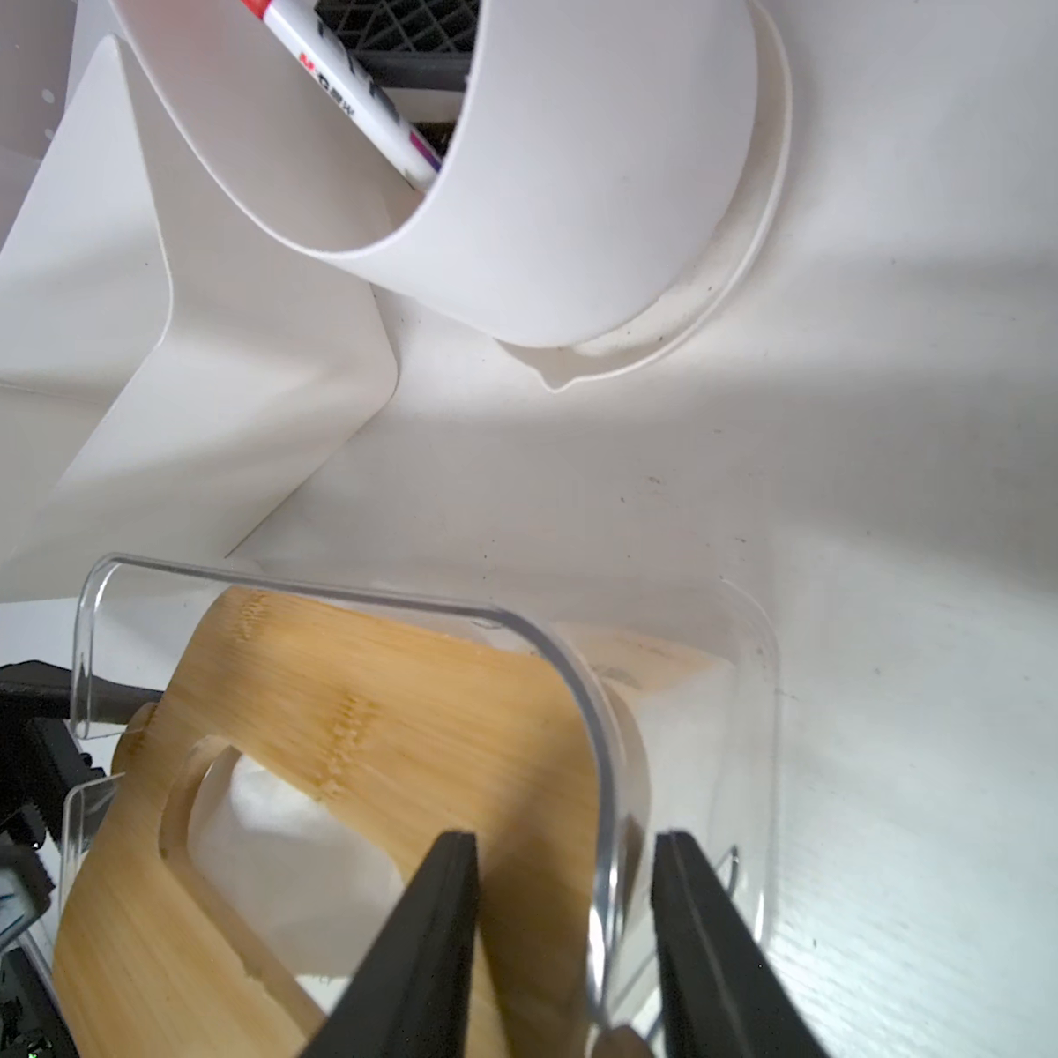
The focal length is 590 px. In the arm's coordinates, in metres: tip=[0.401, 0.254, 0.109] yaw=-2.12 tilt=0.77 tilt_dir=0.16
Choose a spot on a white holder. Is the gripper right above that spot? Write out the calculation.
White holder: at (581, 183)
Where the gripper would land: (562, 862)
Gap right in the image ≈ -0.002 m
Gap up in the image ≈ 0.112 m
Image right, in the arm's axes = (cos(yaw), sin(yaw)) = (cos(-2.12), sin(-2.12)) = (-0.522, -0.853)
Image up, in the arm's axes = (-sin(yaw), cos(yaw)) = (0.853, -0.522)
Move = gap right × image right + gap up × image up = -0.002 × (-0.522, -0.853) + 0.112 × (0.853, -0.522) = (0.097, -0.057) m
Goal = tip + move = (0.401, 0.254) + (0.097, -0.057) = (0.498, 0.197) m
Distance to move = √(0.097² + (-0.057)²) = 0.113 m
Lined up (within 0.02 m)? 0.113 ≥ 0.02, so no
